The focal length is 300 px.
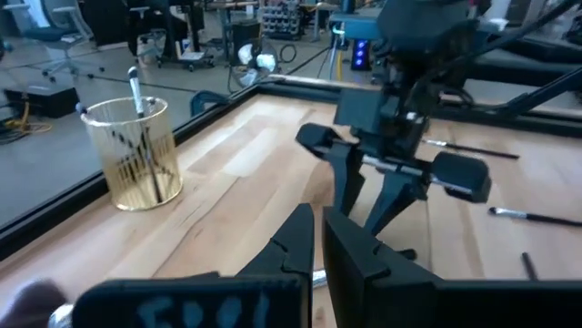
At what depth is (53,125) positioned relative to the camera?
8.144 feet

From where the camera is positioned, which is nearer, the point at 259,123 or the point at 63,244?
the point at 63,244

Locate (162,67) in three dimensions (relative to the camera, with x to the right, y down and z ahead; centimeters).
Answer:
(-178.2, -133.8, 397.1)

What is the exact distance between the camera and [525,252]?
278mm

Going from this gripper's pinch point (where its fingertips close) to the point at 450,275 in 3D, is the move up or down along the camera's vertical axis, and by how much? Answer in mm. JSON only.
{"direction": "down", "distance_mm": 76}

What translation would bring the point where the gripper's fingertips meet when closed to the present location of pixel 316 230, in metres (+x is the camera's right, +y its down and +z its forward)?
(0.013, 0.046, 0.190)

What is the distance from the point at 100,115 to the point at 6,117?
3161 mm

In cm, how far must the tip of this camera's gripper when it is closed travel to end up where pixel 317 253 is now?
17.3

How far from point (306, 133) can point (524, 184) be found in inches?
11.76

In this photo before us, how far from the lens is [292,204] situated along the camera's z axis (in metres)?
0.334

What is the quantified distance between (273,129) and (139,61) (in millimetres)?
4229

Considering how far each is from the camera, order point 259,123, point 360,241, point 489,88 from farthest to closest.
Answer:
point 489,88, point 259,123, point 360,241

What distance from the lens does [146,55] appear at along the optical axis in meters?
3.904

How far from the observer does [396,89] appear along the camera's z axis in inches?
9.20

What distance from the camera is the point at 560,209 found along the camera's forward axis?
34.0 cm

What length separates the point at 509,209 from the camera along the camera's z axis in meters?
0.337

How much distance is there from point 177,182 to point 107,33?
418.1 cm

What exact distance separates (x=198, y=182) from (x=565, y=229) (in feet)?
1.358

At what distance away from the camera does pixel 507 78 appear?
78.2 centimetres

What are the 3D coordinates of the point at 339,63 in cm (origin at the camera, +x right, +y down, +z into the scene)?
(17.1, -38.4, 109.5)

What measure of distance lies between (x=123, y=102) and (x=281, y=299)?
348mm

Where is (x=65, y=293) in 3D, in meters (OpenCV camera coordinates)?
(-0.179, 0.100, 0.229)

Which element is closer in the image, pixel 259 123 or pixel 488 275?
pixel 488 275

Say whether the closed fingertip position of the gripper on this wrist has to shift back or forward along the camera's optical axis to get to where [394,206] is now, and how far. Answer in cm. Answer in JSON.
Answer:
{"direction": "forward", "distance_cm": 15.3}

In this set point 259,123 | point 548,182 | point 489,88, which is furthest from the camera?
point 489,88

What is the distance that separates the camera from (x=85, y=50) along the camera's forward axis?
12.448ft

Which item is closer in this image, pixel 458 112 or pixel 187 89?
pixel 458 112
